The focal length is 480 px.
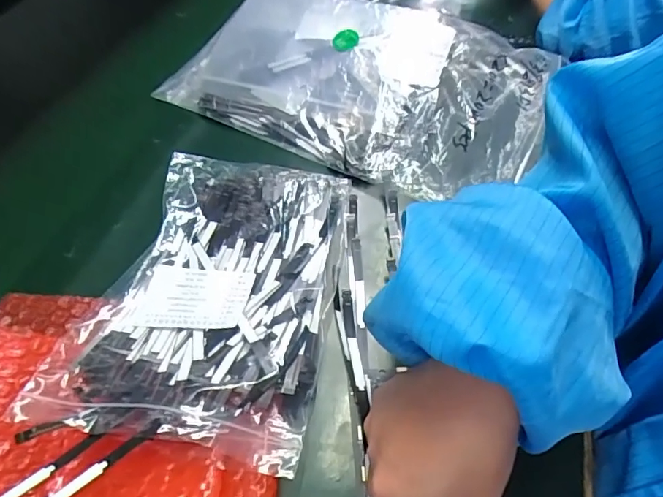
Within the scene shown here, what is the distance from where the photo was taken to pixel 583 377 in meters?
0.191

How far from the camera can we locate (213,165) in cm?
40.7

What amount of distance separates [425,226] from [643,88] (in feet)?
0.370

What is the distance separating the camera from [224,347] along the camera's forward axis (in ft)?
0.958

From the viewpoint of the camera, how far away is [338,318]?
324mm

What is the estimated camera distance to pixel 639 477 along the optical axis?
0.225 meters

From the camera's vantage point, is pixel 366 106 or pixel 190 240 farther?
pixel 366 106

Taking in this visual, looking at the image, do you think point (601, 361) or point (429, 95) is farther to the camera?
point (429, 95)

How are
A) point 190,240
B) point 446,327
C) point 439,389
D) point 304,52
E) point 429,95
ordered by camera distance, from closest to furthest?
1. point 446,327
2. point 439,389
3. point 190,240
4. point 429,95
5. point 304,52

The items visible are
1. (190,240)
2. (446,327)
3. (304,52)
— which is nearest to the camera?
(446,327)

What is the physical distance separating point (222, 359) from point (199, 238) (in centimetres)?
11.4

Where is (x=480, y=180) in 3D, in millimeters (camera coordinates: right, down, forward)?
(127, -58, 402)

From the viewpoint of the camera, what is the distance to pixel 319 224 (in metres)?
0.374

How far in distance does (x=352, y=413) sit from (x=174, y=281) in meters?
0.151

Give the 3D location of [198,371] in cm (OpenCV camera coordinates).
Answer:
(-7.6, 7.0, 27.5)

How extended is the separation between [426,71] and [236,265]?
236 millimetres

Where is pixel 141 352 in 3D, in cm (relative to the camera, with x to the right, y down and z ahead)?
(-11.5, 6.3, 29.6)

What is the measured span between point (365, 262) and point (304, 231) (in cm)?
5.4

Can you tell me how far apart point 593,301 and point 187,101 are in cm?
40.4

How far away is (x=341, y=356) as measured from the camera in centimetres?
31.0

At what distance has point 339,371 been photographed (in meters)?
0.305

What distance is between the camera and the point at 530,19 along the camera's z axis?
2.277 ft

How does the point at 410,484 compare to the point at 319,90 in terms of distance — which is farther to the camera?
the point at 319,90
